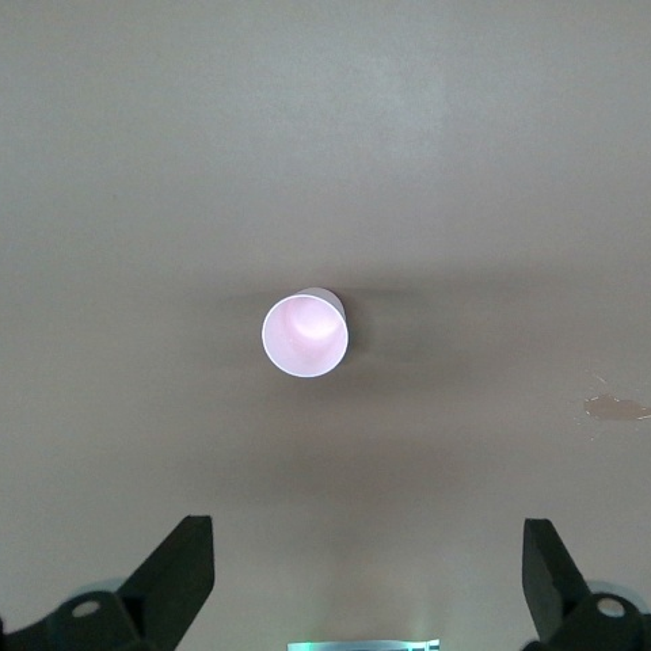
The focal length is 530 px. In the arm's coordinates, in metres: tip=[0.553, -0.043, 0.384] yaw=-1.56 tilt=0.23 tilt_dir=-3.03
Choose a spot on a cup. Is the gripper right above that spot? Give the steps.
Cup: pixel (307, 335)
Going straight down, the gripper lands at: (383, 273)
Error right in the image ~ -0.082 m
Error up in the image ~ -0.061 m
Image right, in the arm's axes = (cos(yaw), sin(yaw)) = (cos(-1.56), sin(-1.56)) = (0.011, -1.000)
Image up, in the arm's axes = (-sin(yaw), cos(yaw)) = (1.000, 0.011)
Move = error right * image right + error up * image up = -0.082 * (0.011, -1.000) + (-0.061) * (1.000, 0.011) = (-0.062, 0.081) m
Goal = tip + move = (0.553, -0.043) + (-0.062, 0.081) = (0.491, 0.038) m
Distance to move = sqrt((-0.062)**2 + 0.081**2) = 0.102 m
Lined up (within 0.02 m)? 0.102 >= 0.02, so no
